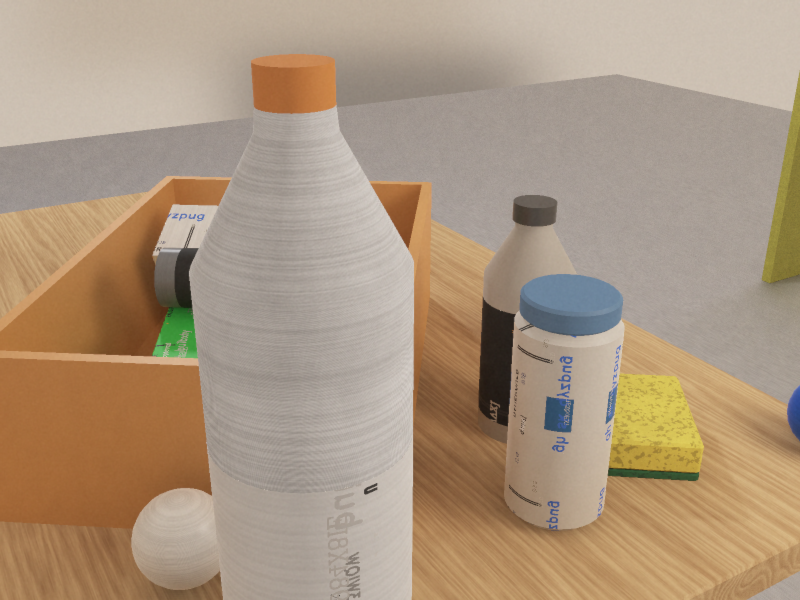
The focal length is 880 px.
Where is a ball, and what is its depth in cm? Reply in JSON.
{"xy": [177, 539], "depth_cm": 48.0}
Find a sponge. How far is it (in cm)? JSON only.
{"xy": [654, 430], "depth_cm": 61.1}
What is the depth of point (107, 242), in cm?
70.5
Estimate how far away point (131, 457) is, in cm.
53.7
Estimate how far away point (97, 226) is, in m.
1.09
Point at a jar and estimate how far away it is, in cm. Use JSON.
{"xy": [562, 399], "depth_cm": 51.2}
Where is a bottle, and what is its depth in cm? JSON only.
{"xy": [306, 358], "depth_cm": 31.5}
